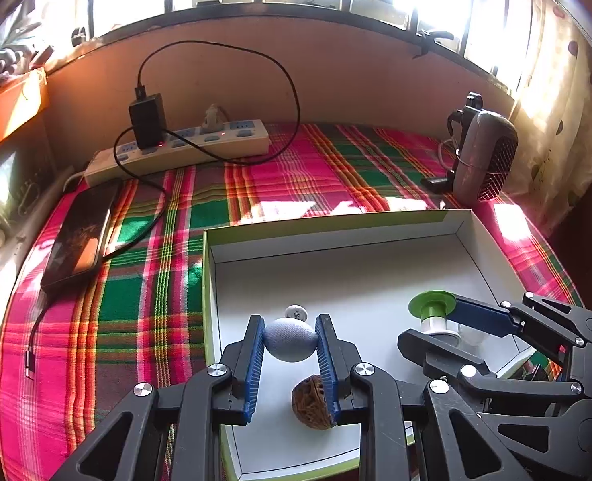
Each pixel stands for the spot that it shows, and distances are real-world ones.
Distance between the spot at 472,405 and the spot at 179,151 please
13.3 in
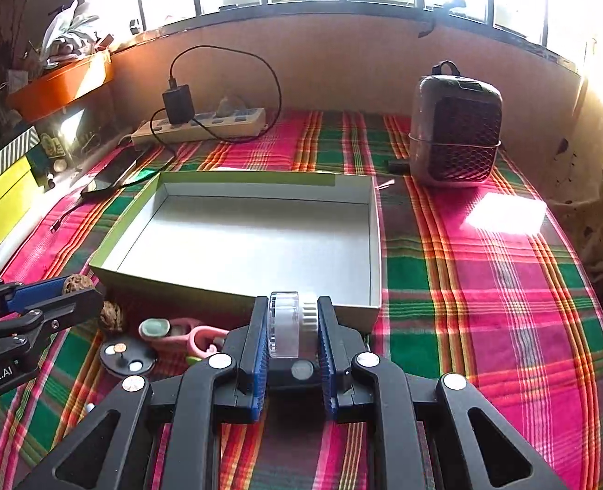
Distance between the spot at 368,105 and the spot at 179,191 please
14.9 in
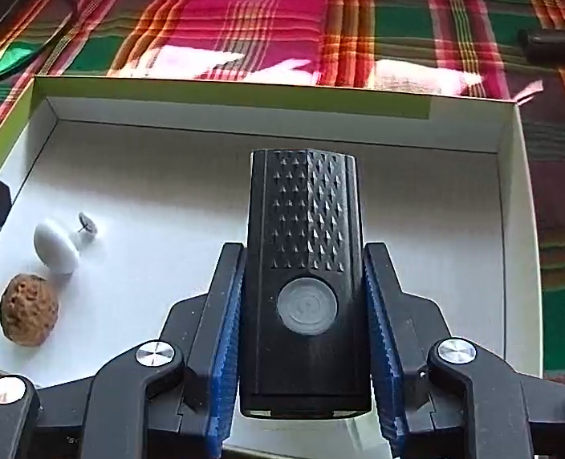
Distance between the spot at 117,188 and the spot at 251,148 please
2.7 in
